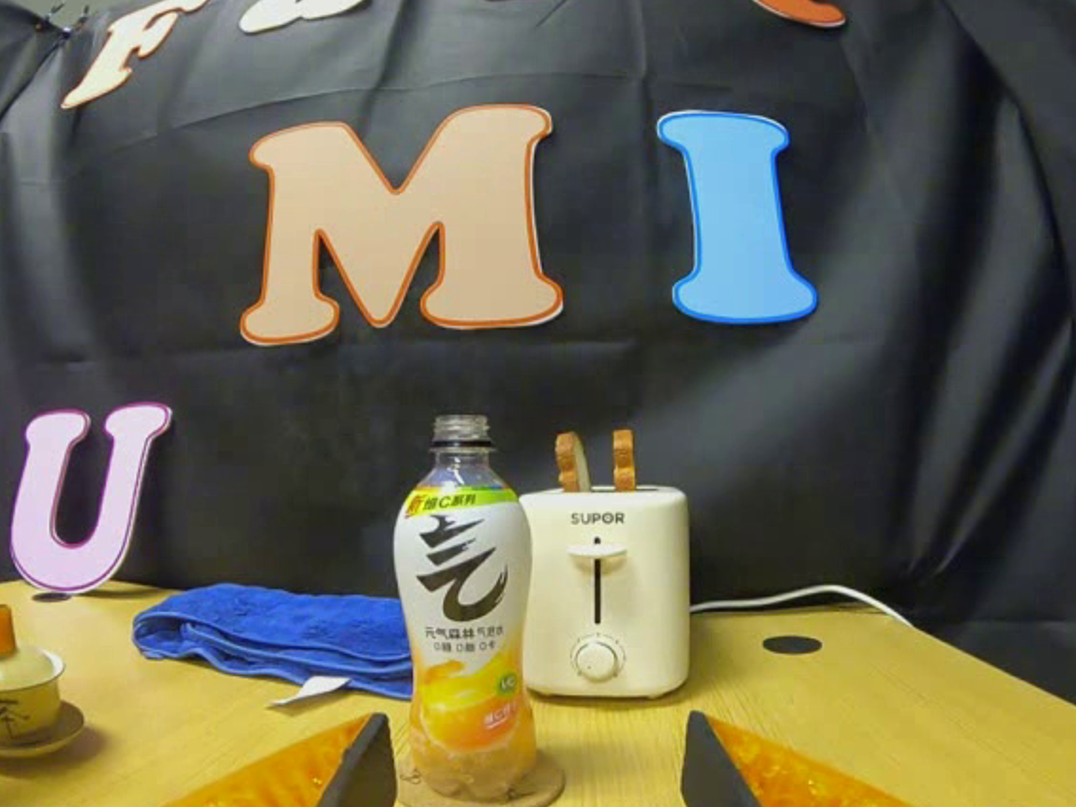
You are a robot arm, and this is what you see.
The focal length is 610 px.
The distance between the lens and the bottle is 25.2 cm.
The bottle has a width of 5.4 cm.
